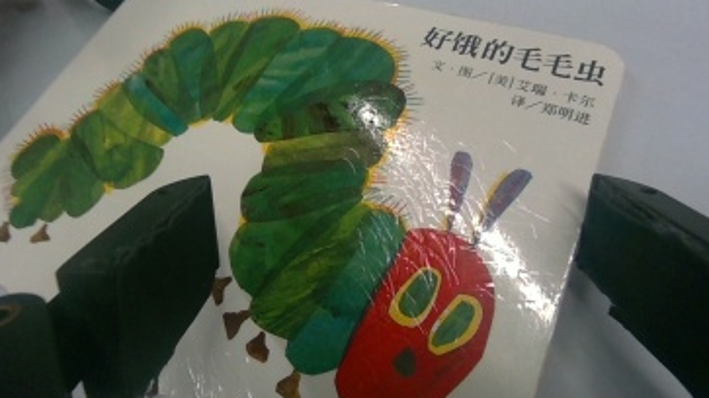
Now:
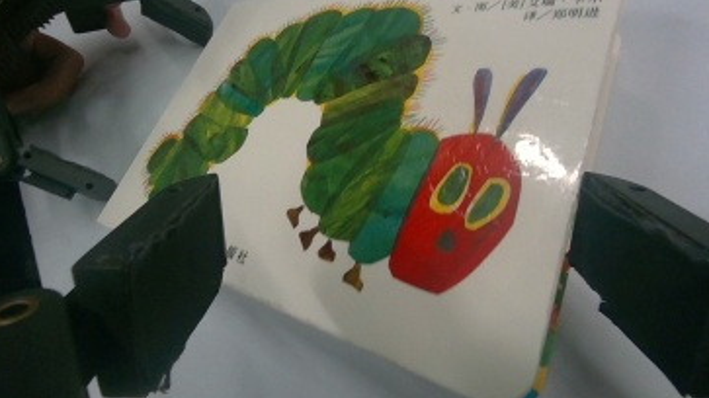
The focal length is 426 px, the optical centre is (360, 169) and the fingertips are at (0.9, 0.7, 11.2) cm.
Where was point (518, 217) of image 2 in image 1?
[485, 359]
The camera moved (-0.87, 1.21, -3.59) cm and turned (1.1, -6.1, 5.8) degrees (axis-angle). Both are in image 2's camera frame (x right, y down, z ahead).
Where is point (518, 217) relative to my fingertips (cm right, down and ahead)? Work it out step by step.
Match in image 1: (485, 359)
Lens distortion: small
Corrected for the turn = (485, 359) rotated by (-1.1, 6.1, -5.8) degrees = (558, 360)
Shift in y = 360 − 217 = 143 px
Pixels from centre = 360 − 169 = 191 px
Depth = (focal length × move down − pixels from centre × move ahead) ÷ shift = (426 × 1.21 − 191 × (-3.59)) ÷ 143 = (515.46 − (-685.69)) ÷ 143 = 1201.15 ÷ 143 = 8.4 cm
Right of the camera = (x − centre x) × depth ÷ focal length = (518 − 360) × 8.4 ÷ 426 = 3.1 cm
Down from the camera = (y − centre y) × depth ÷ focal length = (217 − 169) × 8.4 ÷ 426 = 0.9 cm
From the fingertips = (right, down, depth) − fingertips = (3.1, 0.9, 8.4) − (0.9, 0.7, 11.2) = (2.2, 0.2, -2.8) cm
Between the fingers? maybe
